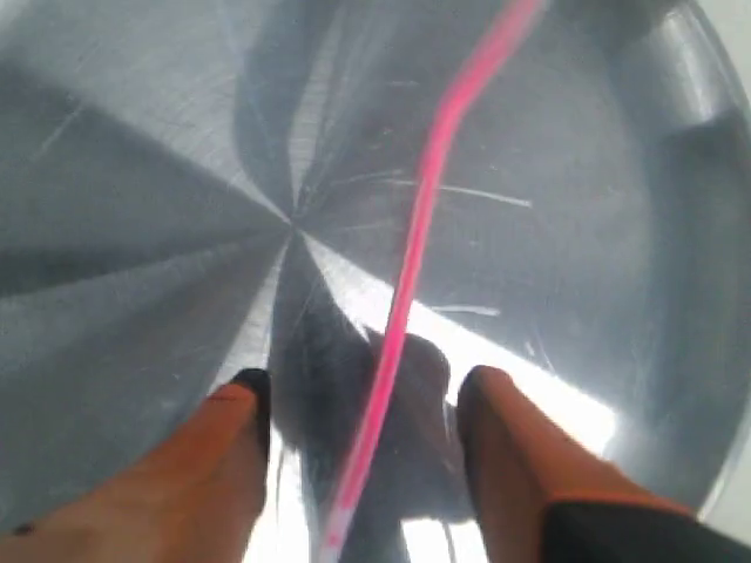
Is the thin pink-red plastic stick at (418, 233) less than 10 centimetres from the gripper's fingertips? Answer yes or no.
Yes.

Give the lateral move that would center the gripper on the round shiny stainless-steel plate at (142, 175). In cm, please. Round it.
Left by 6 centimetres.

Looking at this wrist-camera photo, should the end effector go up or down to be pointed right at the round shiny stainless-steel plate at (142, 175)?
Up.

what is distance of the round shiny stainless-steel plate at (142, 175) to the camera
In cm, please. Round it.
Approximately 16 centimetres.

